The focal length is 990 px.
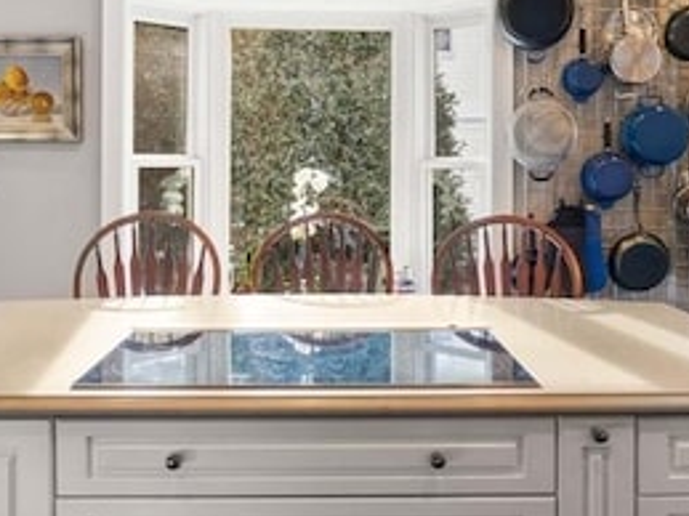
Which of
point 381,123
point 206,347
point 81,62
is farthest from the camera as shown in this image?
point 381,123

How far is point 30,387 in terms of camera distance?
5.38ft

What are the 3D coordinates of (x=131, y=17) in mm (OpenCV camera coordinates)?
(-915, -1035, 4147)

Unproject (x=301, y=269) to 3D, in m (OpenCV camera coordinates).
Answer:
(-0.13, 0.03, 2.91)

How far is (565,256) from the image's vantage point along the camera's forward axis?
2838 millimetres

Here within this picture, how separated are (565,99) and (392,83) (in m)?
0.95

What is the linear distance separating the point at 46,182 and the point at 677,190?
2611 mm

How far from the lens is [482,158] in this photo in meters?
4.25

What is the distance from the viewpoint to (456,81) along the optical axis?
4.46 meters

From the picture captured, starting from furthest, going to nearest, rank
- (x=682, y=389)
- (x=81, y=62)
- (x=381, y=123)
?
(x=381, y=123)
(x=81, y=62)
(x=682, y=389)

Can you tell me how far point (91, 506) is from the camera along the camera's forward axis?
161cm

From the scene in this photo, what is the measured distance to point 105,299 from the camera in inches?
104

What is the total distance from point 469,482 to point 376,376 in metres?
0.23

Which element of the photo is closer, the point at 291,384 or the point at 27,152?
the point at 291,384

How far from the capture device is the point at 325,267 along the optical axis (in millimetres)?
2991

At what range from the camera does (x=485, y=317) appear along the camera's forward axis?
233cm

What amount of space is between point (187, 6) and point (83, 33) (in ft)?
2.06

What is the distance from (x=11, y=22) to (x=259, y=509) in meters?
3.03

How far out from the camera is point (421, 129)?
15.2 ft

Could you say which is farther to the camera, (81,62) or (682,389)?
(81,62)

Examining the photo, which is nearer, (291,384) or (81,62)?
(291,384)

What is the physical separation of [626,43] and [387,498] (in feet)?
9.23

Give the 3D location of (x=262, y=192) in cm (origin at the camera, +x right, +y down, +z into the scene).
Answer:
(-40, -32, 476)
